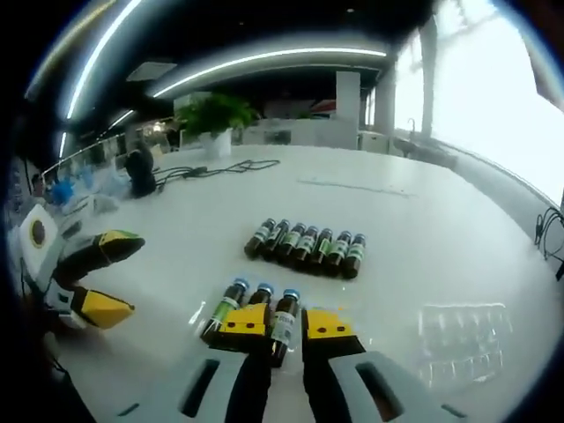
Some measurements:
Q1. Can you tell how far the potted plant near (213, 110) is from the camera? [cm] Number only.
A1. 63.4

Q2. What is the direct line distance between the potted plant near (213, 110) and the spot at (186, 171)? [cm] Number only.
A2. 28.6

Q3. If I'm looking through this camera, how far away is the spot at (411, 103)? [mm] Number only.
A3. 2015

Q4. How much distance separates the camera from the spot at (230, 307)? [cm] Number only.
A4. 13.2

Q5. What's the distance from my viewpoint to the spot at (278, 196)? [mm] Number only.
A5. 377

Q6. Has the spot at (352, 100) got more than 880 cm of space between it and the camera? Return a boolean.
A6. false

